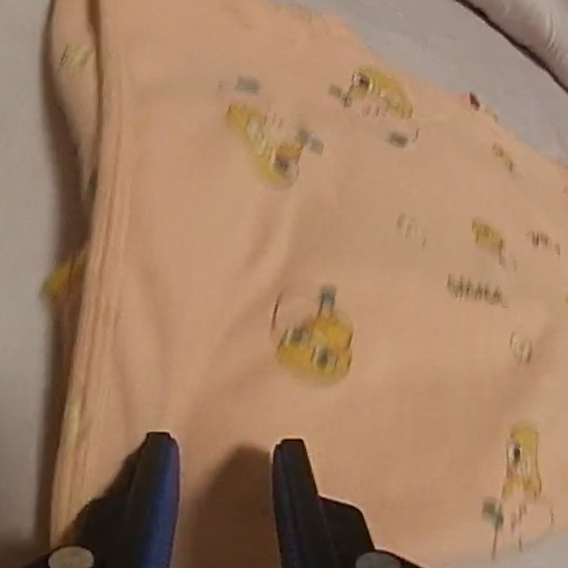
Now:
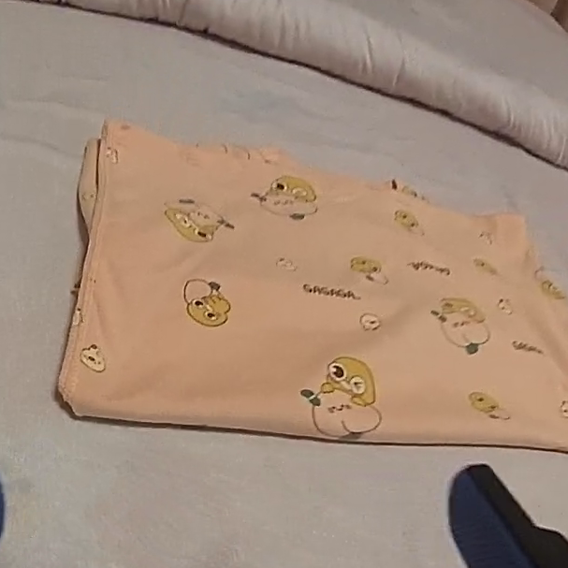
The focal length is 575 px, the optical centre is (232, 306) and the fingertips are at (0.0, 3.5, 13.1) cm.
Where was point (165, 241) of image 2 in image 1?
[237, 193]
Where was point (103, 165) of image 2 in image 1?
[109, 1]
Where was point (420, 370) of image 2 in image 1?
out of view
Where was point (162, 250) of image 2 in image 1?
[235, 217]
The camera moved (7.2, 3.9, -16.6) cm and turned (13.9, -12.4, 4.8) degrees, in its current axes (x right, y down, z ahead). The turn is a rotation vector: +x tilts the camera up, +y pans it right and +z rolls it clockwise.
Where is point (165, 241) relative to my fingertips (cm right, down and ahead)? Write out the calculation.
In image 1: (237, 193)
Lens distortion: small
Without the rotation = (237, 193) rotated by (-13.9, 12.4, -4.8) degrees = (359, 328)
Shift in x = 359 - 165 = 194 px
Pixels from centre = 359 - 232 = 127 px
Depth = (focal length * move right - pixels from centre * move ahead) / shift = (575 * 7.2 - 127 * (-16.6)) / 194 = (4140 - (-2108.2)) / 194 = 6248.2 / 194 = 32.2 cm
Right of the camera = (x - centre x) * depth / focal length = (165 - 232) * 32.2 / 575 = -3.8 cm
Down from the camera = (y - centre y) * depth / focal length = (241 - 306) * 32.2 / 575 = -3.6 cm
From the fingertips = (right, down, depth) - fingertips = (-3.8, -3.6, 32.2) - (0.0, 3.5, 13.1) = (-3.8, -7.1, 19.1) cm
Would closing now pinch that exact spot? no
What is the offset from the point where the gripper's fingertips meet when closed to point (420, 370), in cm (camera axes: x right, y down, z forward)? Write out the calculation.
In image 1: out of view, so can't triangulate
Depth ~ 31.8 cm
Right of the camera ~ 10.9 cm
Down from the camera ~ 3.7 cm
From the fingertips = (right, down, depth) - fingertips = (10.9, 3.7, 31.8) - (0.0, 3.5, 13.1) = (10.9, 0.2, 18.7) cm
Would closing now pinch that exact spot? no
